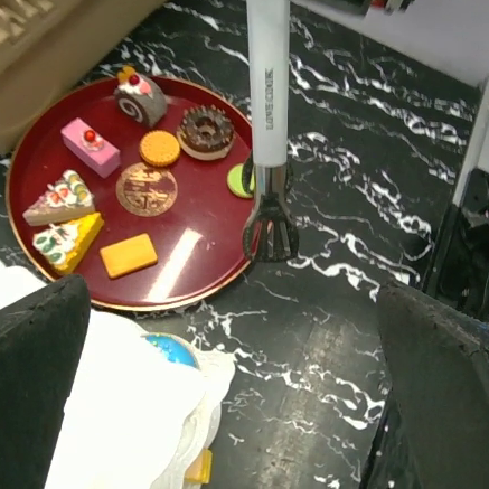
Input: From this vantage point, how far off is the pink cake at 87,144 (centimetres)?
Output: 54.3 cm or so.
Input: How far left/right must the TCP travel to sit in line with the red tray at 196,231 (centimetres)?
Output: 4.7 cm left to line up with the red tray at 196,231.
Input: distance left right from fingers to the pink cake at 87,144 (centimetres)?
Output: Something like 16.7 cm left.
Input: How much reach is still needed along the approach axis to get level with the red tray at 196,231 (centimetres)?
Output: Around 27.2 cm forward.
